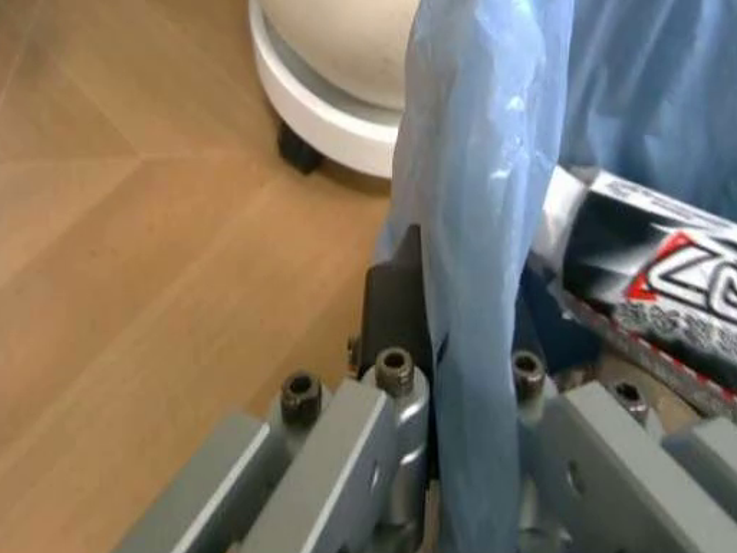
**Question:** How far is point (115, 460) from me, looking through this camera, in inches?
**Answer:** about 18.5 inches

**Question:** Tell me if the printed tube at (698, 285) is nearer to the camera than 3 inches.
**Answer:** no

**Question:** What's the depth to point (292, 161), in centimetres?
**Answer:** about 60.2 centimetres

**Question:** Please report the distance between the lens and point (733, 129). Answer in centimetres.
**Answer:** about 16.8 centimetres

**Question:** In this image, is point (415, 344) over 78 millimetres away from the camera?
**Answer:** yes

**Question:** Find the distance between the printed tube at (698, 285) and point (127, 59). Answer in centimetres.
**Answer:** about 74.2 centimetres

